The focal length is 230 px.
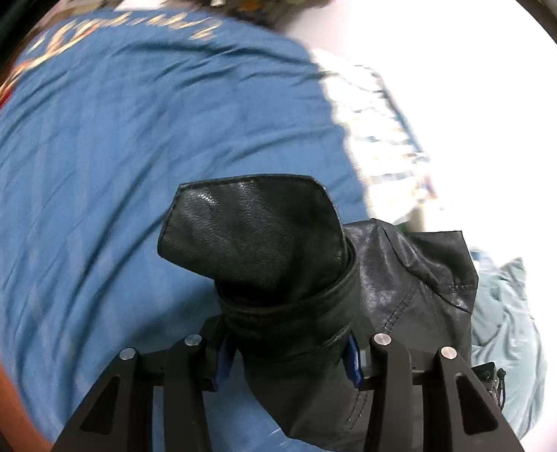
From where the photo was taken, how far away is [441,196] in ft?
3.605

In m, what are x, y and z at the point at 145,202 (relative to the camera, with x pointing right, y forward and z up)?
(-0.178, 0.270, 0.032)

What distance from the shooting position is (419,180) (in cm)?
98.7

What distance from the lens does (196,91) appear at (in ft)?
1.268

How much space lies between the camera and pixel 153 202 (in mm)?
280

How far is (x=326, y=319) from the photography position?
7.4 cm

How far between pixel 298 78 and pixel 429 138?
937 millimetres

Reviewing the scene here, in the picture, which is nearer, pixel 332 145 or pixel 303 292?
pixel 303 292

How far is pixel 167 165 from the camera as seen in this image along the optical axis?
316 mm

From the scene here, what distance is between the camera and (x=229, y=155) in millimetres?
391

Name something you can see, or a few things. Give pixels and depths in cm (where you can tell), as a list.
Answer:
- blue bedsheet (98,168): 24.1 cm
- black leather jacket (271,265): 7.2 cm
- light blue garment (508,318)

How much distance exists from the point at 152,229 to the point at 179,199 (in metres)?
0.237

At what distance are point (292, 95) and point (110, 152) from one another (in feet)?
1.600

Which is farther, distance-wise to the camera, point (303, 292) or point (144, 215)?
point (144, 215)

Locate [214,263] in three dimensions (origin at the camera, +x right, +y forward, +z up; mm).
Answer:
(-20, 69, -11)

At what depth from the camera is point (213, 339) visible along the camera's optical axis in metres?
0.079

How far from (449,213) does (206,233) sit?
4.718 feet

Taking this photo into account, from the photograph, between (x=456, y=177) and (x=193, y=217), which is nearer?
(x=193, y=217)
